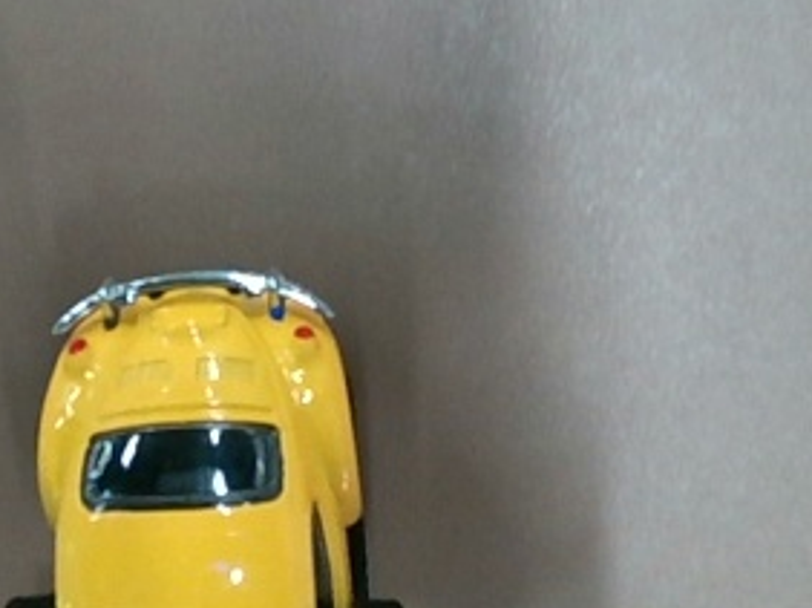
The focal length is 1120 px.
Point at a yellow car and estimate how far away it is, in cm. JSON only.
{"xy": [197, 427], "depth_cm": 14.5}
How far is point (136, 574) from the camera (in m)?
0.14
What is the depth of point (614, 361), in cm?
16.3
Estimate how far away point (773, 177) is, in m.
0.16
